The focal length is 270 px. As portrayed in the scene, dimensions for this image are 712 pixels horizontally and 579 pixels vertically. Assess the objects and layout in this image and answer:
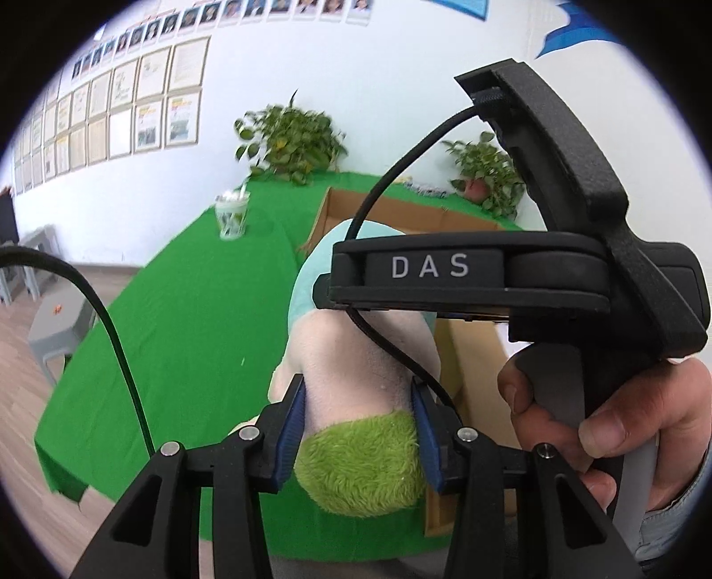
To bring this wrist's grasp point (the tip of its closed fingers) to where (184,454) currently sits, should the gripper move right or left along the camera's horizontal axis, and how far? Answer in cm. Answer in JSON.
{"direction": "left", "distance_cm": 5.1}

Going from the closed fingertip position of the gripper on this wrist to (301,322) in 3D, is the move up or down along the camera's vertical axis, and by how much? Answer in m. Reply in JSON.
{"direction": "up", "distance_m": 0.027}

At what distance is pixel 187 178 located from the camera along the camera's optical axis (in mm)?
1110

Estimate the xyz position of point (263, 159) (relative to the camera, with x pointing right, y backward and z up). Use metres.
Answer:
(-0.380, -0.938, 0.591)

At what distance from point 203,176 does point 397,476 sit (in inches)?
59.07

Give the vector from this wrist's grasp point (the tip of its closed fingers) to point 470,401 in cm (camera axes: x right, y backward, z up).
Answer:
(8.1, -4.8, -3.3)

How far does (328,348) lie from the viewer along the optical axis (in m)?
0.117

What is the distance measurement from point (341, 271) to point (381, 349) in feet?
0.161

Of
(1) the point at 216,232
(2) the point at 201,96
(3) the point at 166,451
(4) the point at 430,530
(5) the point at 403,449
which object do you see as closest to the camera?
(3) the point at 166,451

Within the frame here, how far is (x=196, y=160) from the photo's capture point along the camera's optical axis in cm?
106.3

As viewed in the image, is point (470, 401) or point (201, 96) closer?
point (470, 401)

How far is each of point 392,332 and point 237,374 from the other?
0.651ft

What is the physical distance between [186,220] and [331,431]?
1.585 metres

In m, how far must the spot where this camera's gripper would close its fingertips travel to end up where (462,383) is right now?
0.105

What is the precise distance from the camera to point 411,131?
110.3 centimetres

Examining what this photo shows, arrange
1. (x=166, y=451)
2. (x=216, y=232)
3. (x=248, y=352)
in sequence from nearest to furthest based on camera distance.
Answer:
(x=166, y=451) → (x=248, y=352) → (x=216, y=232)

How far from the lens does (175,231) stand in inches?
50.43

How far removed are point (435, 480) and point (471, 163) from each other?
128.8 cm

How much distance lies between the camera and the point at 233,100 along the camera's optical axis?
0.910 m

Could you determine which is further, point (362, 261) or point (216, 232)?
point (216, 232)

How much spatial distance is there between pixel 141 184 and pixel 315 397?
5.553 feet

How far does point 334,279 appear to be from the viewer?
0.272 feet

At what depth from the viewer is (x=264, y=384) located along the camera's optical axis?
253 mm

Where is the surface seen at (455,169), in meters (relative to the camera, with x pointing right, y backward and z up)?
(0.506, -1.226, 0.714)

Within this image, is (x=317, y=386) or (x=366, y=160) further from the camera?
(x=366, y=160)

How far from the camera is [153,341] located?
0.850ft

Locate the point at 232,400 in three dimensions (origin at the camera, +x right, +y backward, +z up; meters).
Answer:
(-0.118, -0.229, -0.088)
